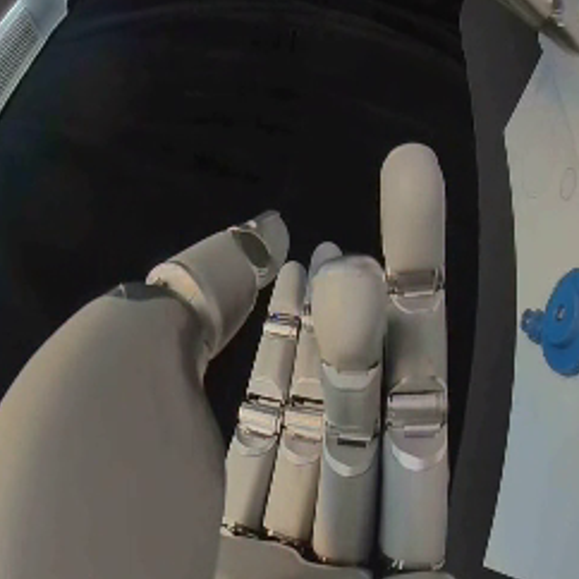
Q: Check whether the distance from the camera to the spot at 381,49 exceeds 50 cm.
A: yes
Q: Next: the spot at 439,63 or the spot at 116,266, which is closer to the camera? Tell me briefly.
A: I'd say the spot at 116,266.
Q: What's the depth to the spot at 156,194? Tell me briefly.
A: The camera is 79.8 cm from the spot at 156,194.
